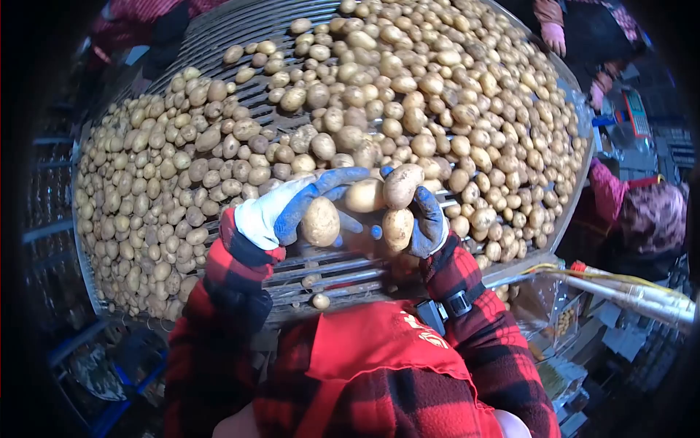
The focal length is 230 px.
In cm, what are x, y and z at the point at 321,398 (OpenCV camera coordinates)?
(-3.8, 15.2, 16.2)

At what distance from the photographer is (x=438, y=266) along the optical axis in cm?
33.2

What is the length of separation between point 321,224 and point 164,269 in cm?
49.8

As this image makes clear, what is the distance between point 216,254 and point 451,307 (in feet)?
1.145

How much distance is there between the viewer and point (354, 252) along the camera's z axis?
18.71 inches

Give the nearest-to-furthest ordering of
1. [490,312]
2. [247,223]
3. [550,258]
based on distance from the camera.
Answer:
[247,223]
[490,312]
[550,258]

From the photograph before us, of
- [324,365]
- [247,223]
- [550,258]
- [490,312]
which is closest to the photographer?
[324,365]

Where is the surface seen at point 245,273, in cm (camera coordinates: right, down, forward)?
(-15.0, 5.3, 25.8)

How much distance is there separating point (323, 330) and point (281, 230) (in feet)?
0.454

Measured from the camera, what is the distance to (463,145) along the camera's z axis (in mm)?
419

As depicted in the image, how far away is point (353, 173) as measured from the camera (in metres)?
0.302

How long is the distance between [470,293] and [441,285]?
0.050 m

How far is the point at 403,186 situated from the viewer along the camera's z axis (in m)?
0.272

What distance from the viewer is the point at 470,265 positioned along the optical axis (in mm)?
322

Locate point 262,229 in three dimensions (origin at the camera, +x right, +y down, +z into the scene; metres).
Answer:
(-0.120, -0.004, 0.251)

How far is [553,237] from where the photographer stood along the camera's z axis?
50.6 centimetres

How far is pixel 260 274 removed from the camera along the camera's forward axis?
277mm

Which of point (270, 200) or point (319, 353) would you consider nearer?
point (319, 353)

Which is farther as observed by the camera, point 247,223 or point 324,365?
point 247,223

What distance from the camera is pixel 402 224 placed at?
0.309 metres

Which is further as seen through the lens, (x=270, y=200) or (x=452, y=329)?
(x=452, y=329)

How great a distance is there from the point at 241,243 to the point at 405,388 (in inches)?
9.26

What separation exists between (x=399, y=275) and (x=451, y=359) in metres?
0.296
